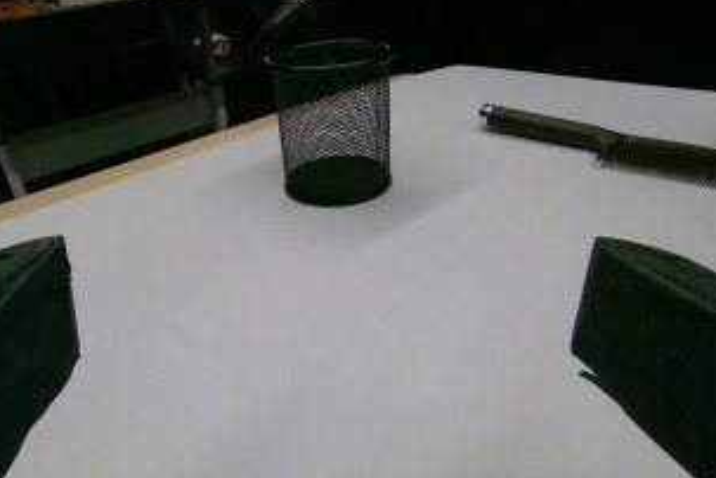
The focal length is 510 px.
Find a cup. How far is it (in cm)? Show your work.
Position in the image: (332, 121)
Edges: (328, 41), (328, 204)
Apparent size = 204 - 41 = 163 px
Actual size ≈ 11.8 cm
Depth = focal length * actual size / apparent size = 510 * 11.8 / 163 = 36.9 cm
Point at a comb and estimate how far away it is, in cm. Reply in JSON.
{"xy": [651, 152], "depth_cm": 37.2}
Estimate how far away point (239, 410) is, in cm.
22.0
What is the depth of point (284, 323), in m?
0.267
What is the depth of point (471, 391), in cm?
21.6
